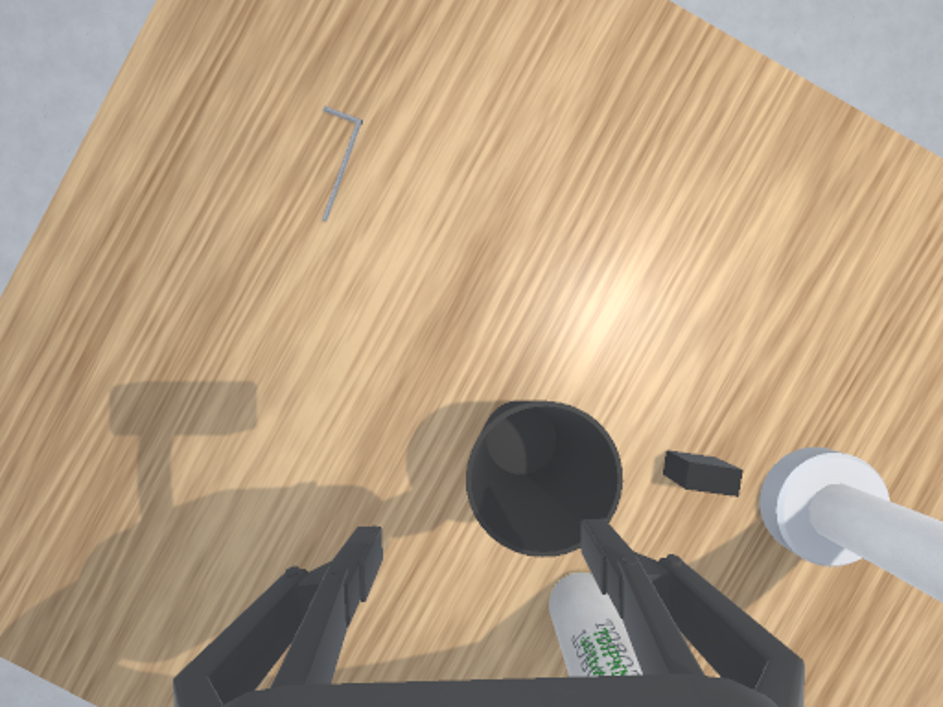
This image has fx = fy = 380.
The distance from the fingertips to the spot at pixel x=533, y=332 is 17.8 cm.
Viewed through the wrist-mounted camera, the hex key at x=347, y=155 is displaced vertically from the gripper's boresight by 23.2 cm up.
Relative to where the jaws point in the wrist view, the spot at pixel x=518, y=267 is 14.4 cm up.
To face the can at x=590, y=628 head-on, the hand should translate 7.3 cm right and 10.3 cm down.
